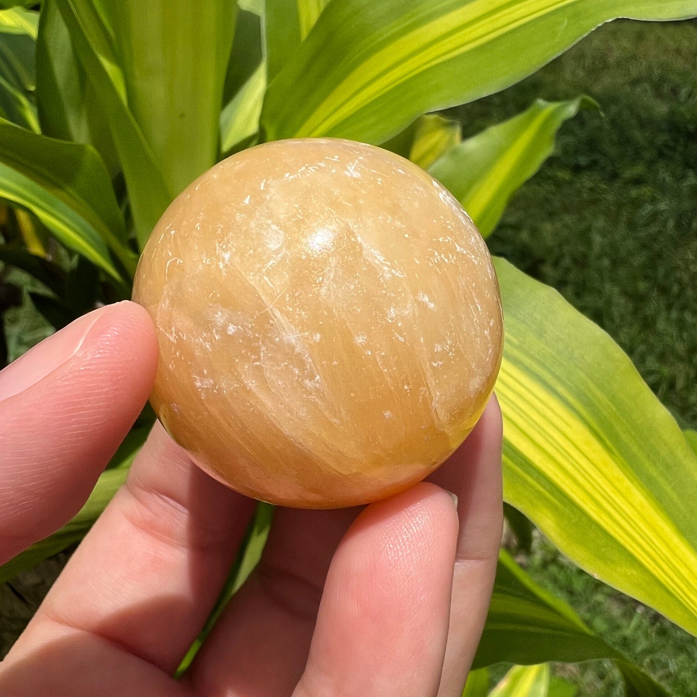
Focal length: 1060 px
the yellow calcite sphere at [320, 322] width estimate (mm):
48
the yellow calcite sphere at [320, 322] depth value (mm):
134
